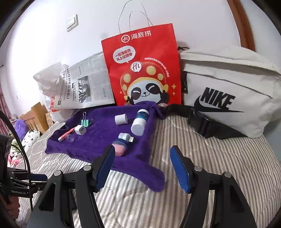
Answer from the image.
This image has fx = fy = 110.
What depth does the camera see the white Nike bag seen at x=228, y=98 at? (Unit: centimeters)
18.0
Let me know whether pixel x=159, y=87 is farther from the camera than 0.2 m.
Yes.
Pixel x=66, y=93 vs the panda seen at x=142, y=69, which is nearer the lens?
panda seen at x=142, y=69
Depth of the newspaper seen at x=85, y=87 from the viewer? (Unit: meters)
0.371
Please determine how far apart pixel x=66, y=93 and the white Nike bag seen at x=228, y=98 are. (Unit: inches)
21.5
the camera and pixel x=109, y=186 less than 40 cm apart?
Yes.
